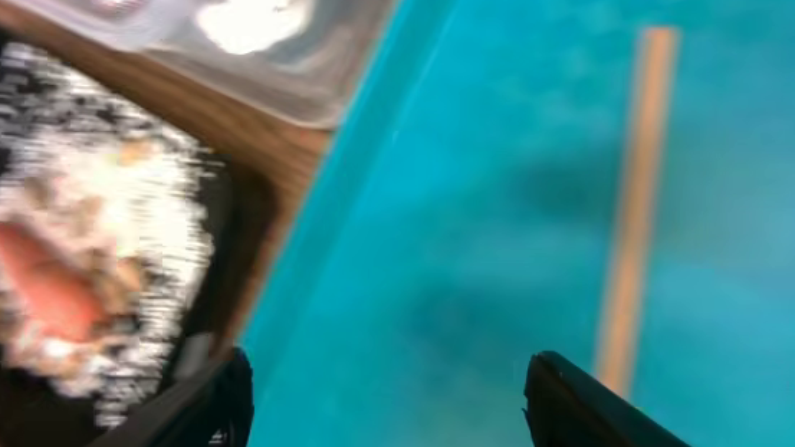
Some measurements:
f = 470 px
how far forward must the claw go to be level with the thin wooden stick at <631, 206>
About 2.9 in.
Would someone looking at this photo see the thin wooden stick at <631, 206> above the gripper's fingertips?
Yes.
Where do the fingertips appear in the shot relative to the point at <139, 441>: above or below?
In the shot, the fingertips are above the point at <139, 441>.
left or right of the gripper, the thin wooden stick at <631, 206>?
Right, no doubt.
